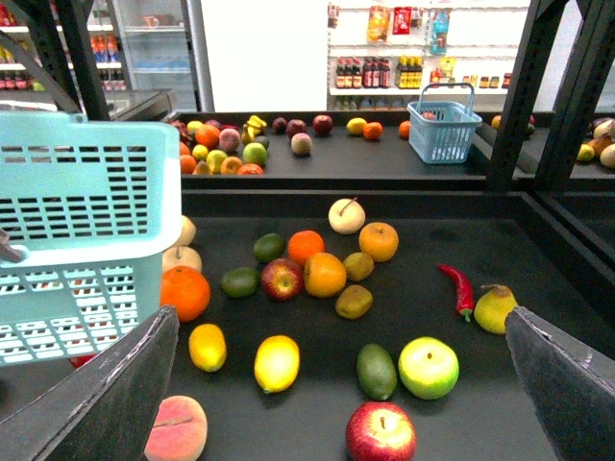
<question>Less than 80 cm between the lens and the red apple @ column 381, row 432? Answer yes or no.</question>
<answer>yes</answer>
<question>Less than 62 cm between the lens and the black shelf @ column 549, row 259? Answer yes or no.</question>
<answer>no</answer>
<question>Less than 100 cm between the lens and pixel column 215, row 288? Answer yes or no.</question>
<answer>yes</answer>
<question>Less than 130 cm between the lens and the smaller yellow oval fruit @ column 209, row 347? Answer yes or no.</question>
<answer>yes</answer>
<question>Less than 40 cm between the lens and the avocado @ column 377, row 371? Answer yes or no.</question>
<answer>no</answer>
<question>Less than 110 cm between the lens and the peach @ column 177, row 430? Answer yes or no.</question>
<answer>yes</answer>
